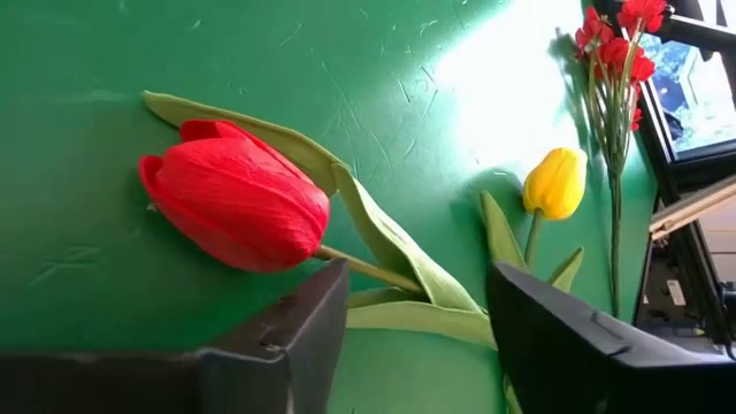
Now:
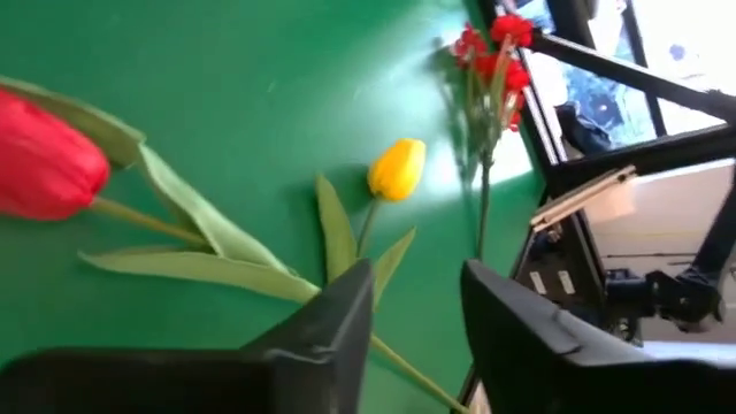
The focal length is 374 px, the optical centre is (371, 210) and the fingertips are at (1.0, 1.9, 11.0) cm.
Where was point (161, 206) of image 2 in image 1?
[359, 240]
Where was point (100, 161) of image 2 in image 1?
[326, 199]
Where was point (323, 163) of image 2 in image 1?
[480, 176]
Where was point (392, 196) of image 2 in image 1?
[556, 213]
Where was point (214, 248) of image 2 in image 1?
[428, 295]
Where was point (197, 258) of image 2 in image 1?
[413, 307]
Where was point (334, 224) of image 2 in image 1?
[503, 248]
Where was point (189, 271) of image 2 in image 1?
[405, 322]
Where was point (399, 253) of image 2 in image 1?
[569, 279]
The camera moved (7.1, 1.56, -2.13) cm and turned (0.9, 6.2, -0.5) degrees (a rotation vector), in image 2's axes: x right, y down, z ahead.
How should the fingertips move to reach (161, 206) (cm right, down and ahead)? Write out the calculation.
In image 1: (359, 240)
Lens distortion: small
With the camera's turn undone = (359, 240) rotated by (-0.9, -6.2, 0.5) degrees = (318, 246)
Shift in x = 318 - 161 = 157 px
Pixels from centre = 318 - 371 = -53 px
Depth = (focal length * move right - pixels from centre * move ahead) / shift = (374 * 7.1 - (-53) * (-2.13)) / 157 = (2655.4 - 112.89) / 157 = 2542.51 / 157 = 16.2 cm
Right of the camera = (x - centre x) * depth / focal length = (161 - 371) * 16.2 / 374 = -9.1 cm
Down from the camera = (y - centre y) * depth / focal length = (206 - 210) * 16.2 / 374 = -0.2 cm
Offset = (right, down, depth) - fingertips = (-9.1, -0.2, 16.2) - (1.0, 1.9, 11.0) = (-10.1, -2.1, 5.2) cm
Between the fingers? no
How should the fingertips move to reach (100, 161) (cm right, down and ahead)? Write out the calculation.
In image 1: (326, 199)
Lens distortion: small
With the camera's turn undone = (326, 199) rotated by (-0.9, -6.2, 0.5) degrees = (284, 204)
Shift in x = 284 - 100 = 184 px
Pixels from centre = 284 - 371 = -87 px
Depth = (focal length * move right - pixels from centre * move ahead) / shift = (374 * 7.1 - (-87) * (-2.13)) / 184 = (2655.4 - 185.31) / 184 = 2470.09 / 184 = 13.4 cm
Right of the camera = (x - centre x) * depth / focal length = (100 - 371) * 13.4 / 374 = -9.7 cm
Down from the camera = (y - centre y) * depth / focal length = (161 - 210) * 13.4 / 374 = -1.8 cm
Offset = (right, down, depth) - fingertips = (-9.7, -1.8, 13.4) - (1.0, 1.9, 11.0) = (-10.7, -3.7, 2.4) cm
Between the fingers? no
